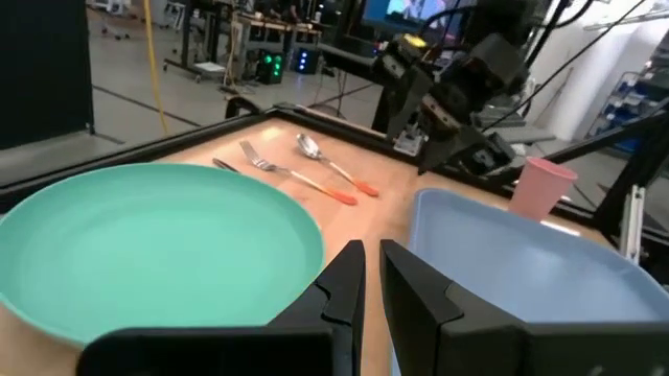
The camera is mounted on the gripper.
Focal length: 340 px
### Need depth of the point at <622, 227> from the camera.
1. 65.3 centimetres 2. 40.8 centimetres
1

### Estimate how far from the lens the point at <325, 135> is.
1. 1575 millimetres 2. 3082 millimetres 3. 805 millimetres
3

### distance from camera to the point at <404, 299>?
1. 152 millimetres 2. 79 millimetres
2

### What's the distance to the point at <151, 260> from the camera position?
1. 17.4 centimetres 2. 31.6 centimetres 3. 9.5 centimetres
2

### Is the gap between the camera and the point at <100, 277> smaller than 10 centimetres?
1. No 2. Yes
1

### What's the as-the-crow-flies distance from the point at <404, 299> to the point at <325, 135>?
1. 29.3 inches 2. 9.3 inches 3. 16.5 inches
1

